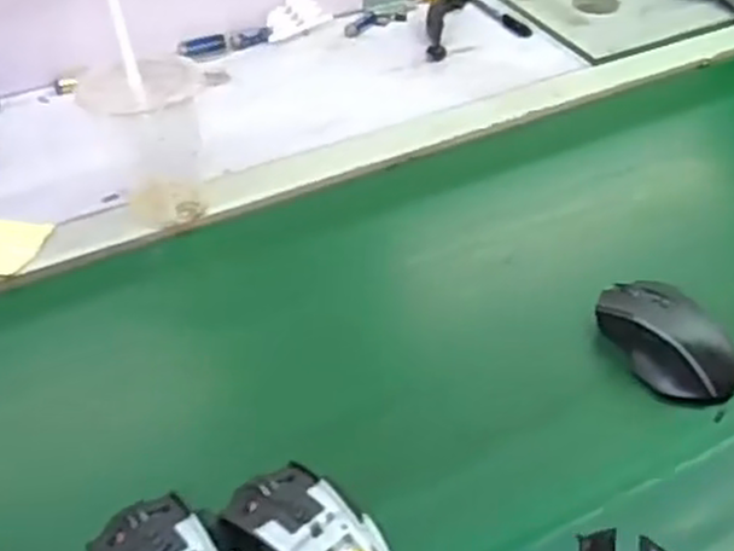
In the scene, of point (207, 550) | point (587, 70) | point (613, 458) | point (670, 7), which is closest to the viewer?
point (207, 550)

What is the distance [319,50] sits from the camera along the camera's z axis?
3.413ft

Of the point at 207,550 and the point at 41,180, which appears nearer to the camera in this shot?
the point at 207,550

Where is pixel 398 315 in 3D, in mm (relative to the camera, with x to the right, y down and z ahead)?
(33, 40, 911)

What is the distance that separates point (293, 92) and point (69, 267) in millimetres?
335

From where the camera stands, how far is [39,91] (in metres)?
0.98

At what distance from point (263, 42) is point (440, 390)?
17.11 inches

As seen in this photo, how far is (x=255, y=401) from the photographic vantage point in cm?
88.5

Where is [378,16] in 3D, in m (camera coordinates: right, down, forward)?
(0.015, -0.302, 1.079)

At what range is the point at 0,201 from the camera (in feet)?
2.75

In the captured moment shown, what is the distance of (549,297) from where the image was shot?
890 millimetres

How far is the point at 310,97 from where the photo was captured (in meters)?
1.00

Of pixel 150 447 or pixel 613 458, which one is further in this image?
pixel 150 447

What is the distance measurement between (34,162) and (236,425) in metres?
0.30

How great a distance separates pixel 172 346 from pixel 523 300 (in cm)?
33.5

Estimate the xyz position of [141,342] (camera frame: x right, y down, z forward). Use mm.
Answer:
(-201, 60, 851)

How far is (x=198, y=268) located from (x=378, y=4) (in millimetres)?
422

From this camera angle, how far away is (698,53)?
0.95m

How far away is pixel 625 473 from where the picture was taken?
23.74 inches

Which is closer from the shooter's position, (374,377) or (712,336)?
(712,336)

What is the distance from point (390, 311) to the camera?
2.990ft

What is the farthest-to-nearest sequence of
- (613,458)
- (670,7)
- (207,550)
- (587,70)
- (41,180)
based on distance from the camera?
(670,7) → (587,70) → (41,180) → (613,458) → (207,550)

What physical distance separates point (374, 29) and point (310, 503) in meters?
0.66
